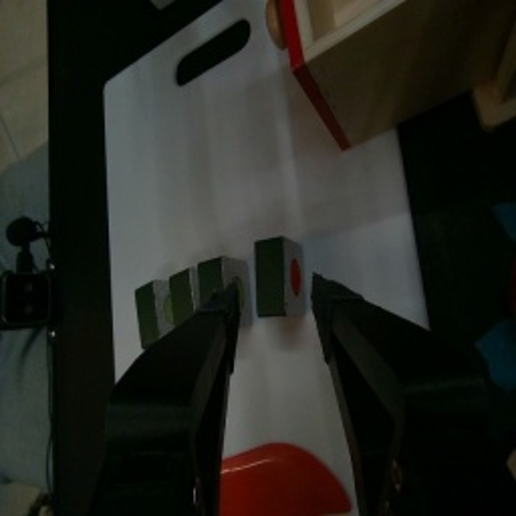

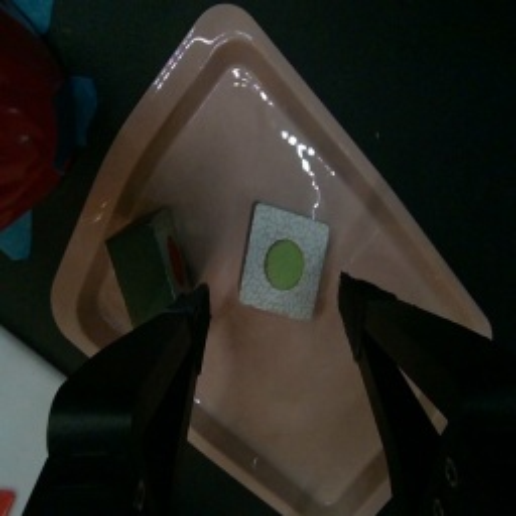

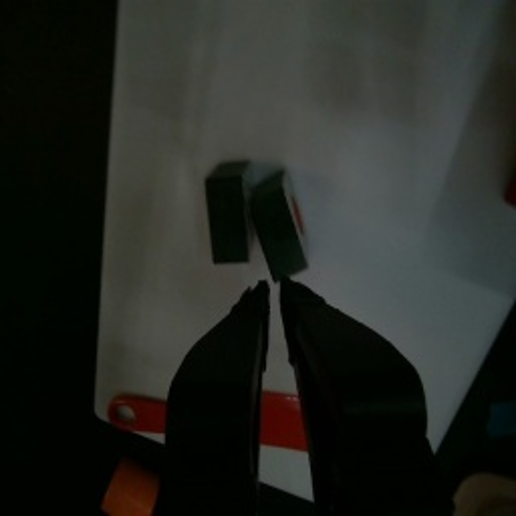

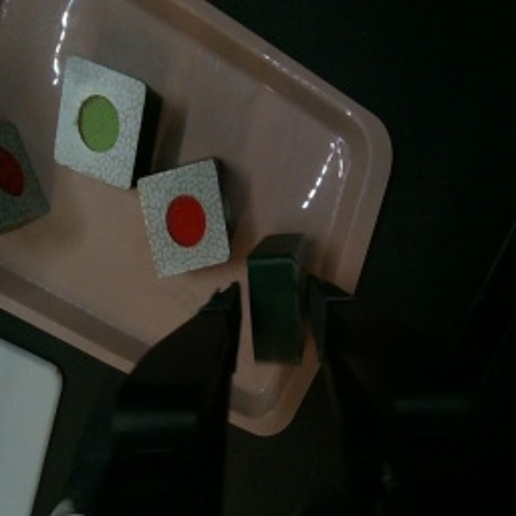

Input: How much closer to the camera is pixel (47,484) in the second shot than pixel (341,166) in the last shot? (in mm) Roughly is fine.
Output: 99
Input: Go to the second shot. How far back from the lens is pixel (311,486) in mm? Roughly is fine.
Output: 213
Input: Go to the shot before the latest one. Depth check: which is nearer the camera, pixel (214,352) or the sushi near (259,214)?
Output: pixel (214,352)
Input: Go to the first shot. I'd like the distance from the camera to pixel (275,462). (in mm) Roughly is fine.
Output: 218
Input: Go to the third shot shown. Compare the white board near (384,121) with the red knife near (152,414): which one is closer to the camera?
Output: white board
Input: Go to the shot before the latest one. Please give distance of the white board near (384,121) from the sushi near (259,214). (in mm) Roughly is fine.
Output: 83
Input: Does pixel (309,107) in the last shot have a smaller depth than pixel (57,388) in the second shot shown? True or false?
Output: true
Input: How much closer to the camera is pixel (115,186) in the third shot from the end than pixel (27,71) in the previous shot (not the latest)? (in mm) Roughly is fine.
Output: 51
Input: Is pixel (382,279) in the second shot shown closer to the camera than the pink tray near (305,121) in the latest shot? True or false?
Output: false
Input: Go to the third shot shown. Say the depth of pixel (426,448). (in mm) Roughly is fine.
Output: 70
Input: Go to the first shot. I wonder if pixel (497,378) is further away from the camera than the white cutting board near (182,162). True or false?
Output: false
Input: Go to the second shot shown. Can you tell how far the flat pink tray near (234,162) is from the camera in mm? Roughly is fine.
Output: 165
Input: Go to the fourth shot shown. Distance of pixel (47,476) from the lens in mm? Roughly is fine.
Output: 211
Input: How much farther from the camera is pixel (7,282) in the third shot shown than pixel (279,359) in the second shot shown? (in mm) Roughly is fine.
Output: 64
